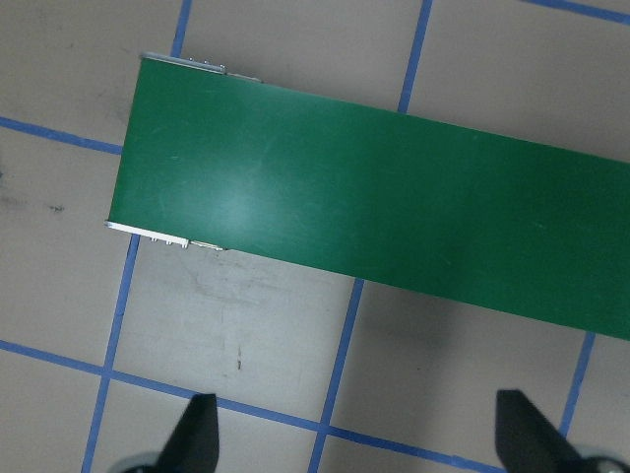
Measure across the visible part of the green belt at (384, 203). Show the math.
Physical span ≈ 14.7 cm
Edge pixels: (368, 279), (404, 114)
Apparent span = sqrt((404 - 368)^2 + (279 - 114)^2) = 169 px
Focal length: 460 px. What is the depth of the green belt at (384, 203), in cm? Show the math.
Distance = focal length * physical span / apparent span = 460 * 14.7 / 169 = 40.0 cm
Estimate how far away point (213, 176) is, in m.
0.41
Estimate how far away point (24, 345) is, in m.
0.50
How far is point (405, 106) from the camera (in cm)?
46.5
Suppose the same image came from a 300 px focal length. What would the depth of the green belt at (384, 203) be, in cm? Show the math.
Distance = focal length * physical span / apparent span = 300 * 14.7 / 169 = 26.1 cm
